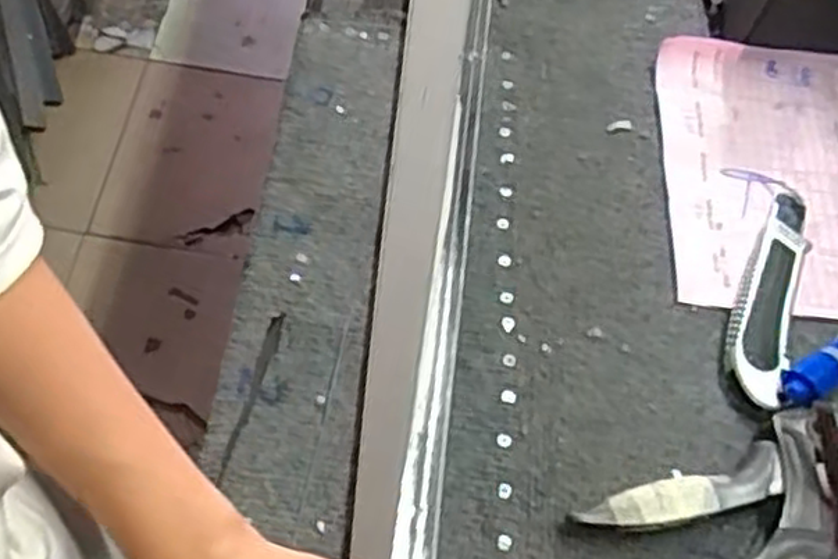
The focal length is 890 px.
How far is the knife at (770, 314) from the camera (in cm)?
51.9
